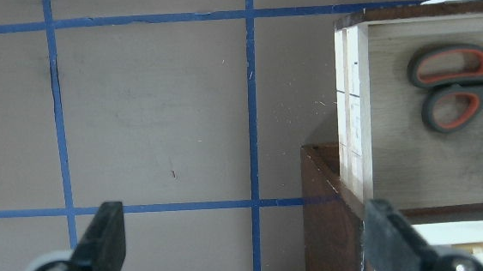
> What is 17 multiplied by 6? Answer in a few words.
It is 102
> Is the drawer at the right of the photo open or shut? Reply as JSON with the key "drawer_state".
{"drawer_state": "open"}
> Please find the distance between the scissors @ x=449, y=87 and the gripper's fingertips. I need it in millimeters. A rough figure will do. Just the number.
284
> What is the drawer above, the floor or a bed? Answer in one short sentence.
The drawer is above the floor.
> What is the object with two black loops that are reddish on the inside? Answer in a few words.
A pair of scissors
